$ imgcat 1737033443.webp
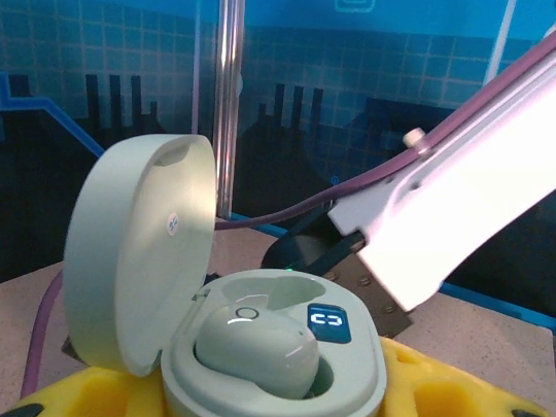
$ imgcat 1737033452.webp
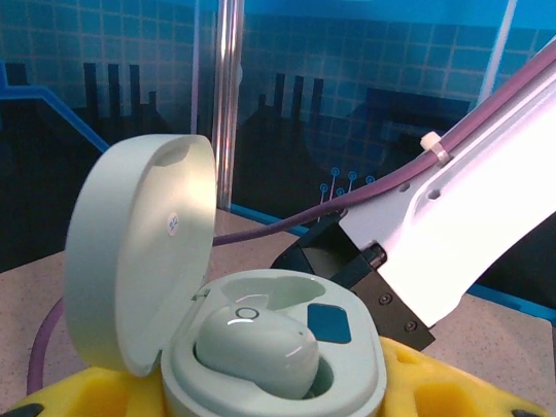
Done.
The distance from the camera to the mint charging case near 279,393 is 6 centimetres.
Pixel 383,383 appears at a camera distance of 6 centimetres.
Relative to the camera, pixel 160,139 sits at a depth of 7 centimetres.
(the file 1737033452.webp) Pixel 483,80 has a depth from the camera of 64 centimetres.
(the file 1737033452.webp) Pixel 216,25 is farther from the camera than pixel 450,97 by 16 centimetres.
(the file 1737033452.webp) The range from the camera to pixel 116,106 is 68 centimetres.
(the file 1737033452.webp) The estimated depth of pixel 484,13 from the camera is 61 centimetres.
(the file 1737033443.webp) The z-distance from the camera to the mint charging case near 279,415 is 5 centimetres.
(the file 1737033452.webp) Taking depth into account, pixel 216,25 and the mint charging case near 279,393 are 88 centimetres apart.
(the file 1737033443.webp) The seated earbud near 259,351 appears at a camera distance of 6 centimetres.
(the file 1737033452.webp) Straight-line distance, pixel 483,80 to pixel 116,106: 60 centimetres.
